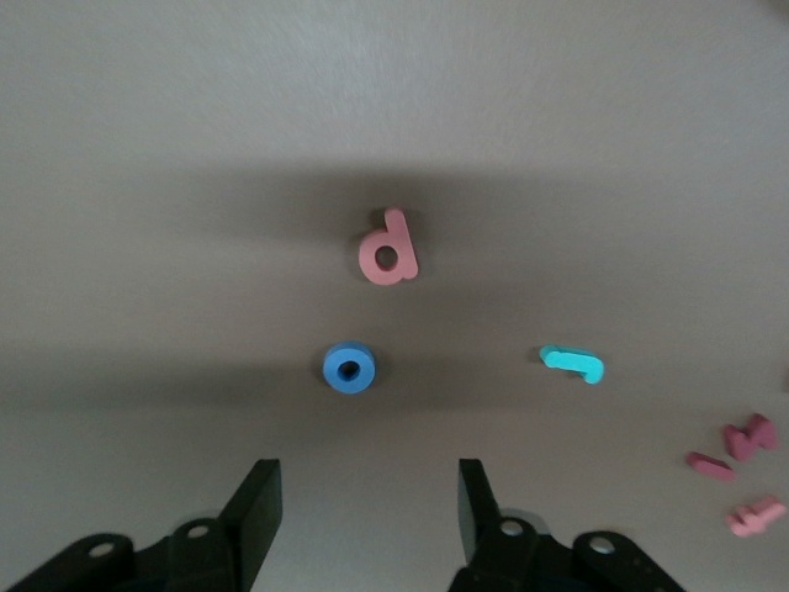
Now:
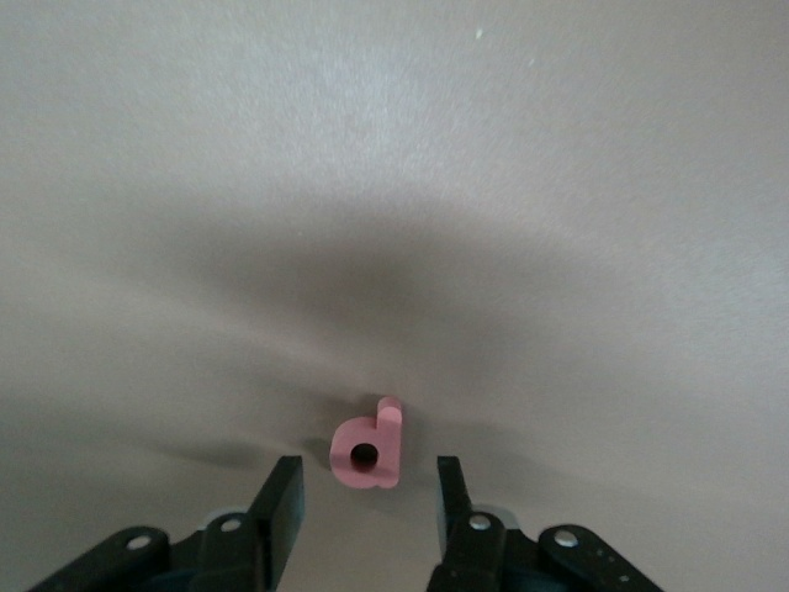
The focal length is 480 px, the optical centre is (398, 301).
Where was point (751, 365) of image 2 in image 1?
[684, 88]
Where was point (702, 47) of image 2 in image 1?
out of view
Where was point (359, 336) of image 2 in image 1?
[352, 163]
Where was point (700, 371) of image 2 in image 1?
[640, 108]
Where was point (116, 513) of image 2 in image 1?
[221, 361]
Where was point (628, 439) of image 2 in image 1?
[596, 186]
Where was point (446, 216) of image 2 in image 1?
[387, 39]
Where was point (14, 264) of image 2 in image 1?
[83, 188]
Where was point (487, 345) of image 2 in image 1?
[455, 140]
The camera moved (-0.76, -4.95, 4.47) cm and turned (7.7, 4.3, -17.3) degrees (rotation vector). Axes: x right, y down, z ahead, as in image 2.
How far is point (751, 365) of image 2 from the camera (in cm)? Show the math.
Same point in image 1: (684, 88)
Lens distortion: small
Without the rotation = (684, 88) rotated by (-7.7, -4.3, 17.3) degrees = (665, 248)
Disparity in y = 248 - 365 = -117 px
Pixels from centre = 248 - 301 = -53 px
Depth = (focal length * move down - pixels from centre * move ahead) / disparity = (480 * (-4.95) - (-53) * 4.47) / (-117) = (-2376 - (-236.91)) / (-117) = -2139.09 / (-117) = 18.3 cm
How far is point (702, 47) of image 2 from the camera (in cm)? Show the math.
Same point in image 1: out of view, so can't triangulate
Estimated depth ≈ 15.1 cm
